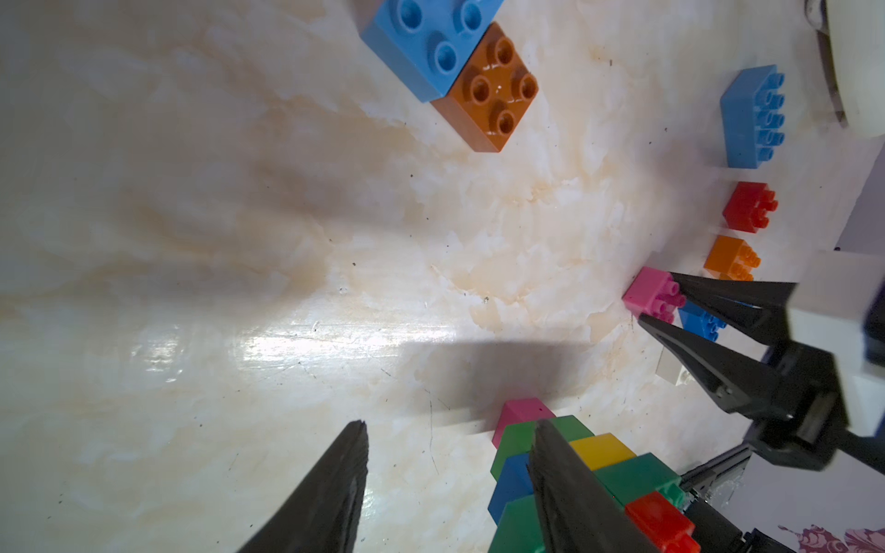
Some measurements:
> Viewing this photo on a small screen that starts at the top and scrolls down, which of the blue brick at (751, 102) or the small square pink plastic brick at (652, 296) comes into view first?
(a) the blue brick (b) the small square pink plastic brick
a
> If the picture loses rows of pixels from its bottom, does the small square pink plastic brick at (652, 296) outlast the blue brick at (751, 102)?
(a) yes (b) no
b
